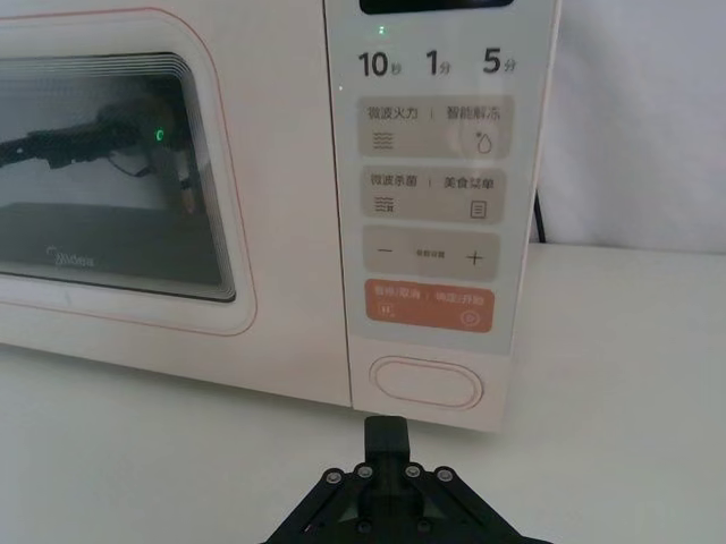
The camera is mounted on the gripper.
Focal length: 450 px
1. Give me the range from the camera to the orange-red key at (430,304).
About 203 mm
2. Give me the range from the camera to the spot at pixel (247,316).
About 239 mm
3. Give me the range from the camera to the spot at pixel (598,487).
About 219 mm
